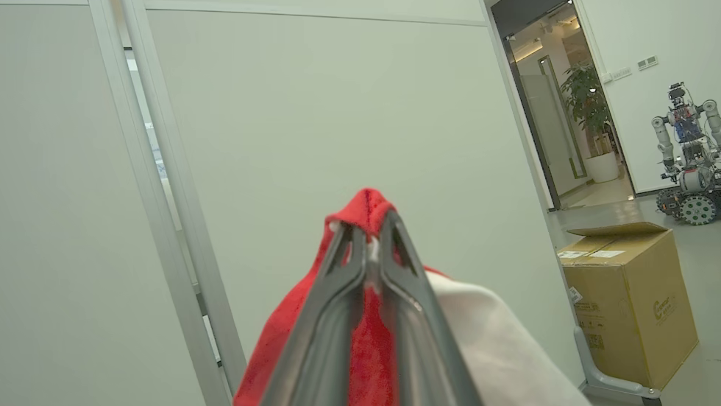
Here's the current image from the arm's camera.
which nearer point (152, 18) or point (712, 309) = point (152, 18)
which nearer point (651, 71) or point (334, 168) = point (334, 168)
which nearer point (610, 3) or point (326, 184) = point (326, 184)
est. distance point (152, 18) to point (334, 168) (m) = 0.37
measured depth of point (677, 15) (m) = 2.25
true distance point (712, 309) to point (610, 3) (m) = 2.38
